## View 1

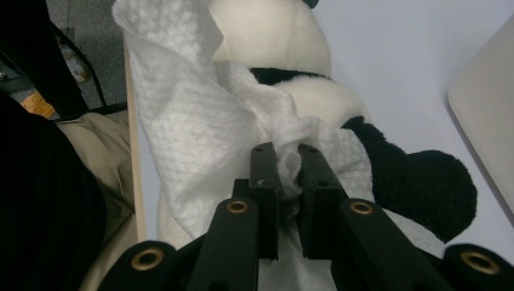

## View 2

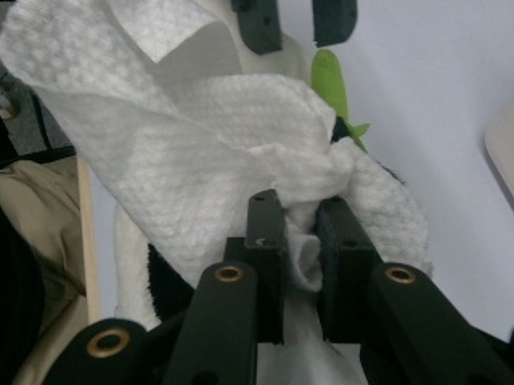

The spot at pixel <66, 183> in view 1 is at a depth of 31 cm.
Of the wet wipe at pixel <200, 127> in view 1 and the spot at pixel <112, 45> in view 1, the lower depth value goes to the wet wipe at pixel <200, 127> in view 1.
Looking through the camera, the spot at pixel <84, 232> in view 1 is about 31 cm away.
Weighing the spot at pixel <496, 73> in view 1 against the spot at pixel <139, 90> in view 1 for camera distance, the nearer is the spot at pixel <139, 90> in view 1.
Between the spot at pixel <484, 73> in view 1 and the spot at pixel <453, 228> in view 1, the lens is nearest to the spot at pixel <453, 228> in view 1.
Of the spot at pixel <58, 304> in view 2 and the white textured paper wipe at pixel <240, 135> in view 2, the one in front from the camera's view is the white textured paper wipe at pixel <240, 135> in view 2.
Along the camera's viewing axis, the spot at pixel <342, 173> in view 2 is 9 cm out.
